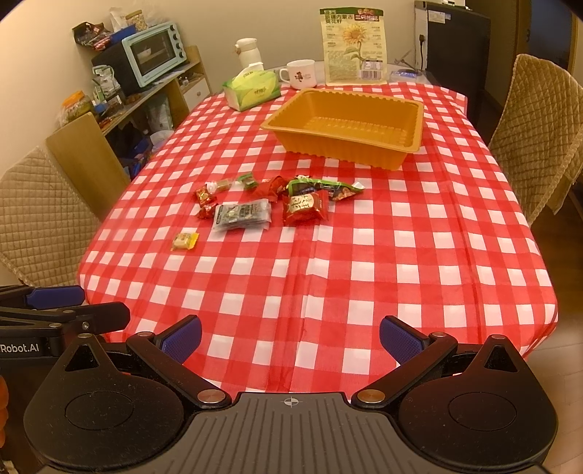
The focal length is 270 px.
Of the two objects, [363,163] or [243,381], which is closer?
[243,381]

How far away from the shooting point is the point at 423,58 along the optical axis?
0.87 m

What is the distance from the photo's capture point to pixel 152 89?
1.00 metres

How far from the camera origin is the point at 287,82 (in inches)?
29.67

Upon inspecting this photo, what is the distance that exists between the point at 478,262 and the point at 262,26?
1.51m

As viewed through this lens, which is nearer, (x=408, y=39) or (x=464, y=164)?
(x=464, y=164)

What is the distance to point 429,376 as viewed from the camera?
0.07 meters

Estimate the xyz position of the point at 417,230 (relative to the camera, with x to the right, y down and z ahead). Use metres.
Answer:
(0.172, -0.029, 0.345)

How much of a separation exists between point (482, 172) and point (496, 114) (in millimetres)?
2671

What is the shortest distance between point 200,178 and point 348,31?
2.045 ft

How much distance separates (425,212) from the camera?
0.36m

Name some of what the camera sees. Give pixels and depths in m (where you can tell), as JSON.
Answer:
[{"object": "green packet", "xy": [324, 187], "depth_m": 0.384}, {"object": "clear grey packet", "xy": [242, 216]}, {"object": "toaster oven", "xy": [152, 54], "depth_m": 1.014}, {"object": "empty orange tray", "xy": [288, 140], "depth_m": 0.465}, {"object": "yellow candy", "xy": [185, 240], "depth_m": 0.389}, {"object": "red packet", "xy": [305, 206], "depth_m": 0.360}]

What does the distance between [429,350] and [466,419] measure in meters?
0.04

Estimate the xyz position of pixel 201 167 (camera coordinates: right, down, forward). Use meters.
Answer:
(-0.185, -0.175, 0.524)

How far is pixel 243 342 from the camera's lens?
292mm

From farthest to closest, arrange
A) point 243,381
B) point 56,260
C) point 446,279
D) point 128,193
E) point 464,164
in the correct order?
1. point 56,260
2. point 128,193
3. point 464,164
4. point 446,279
5. point 243,381

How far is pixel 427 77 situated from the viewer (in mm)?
716

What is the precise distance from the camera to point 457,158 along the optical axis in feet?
1.41
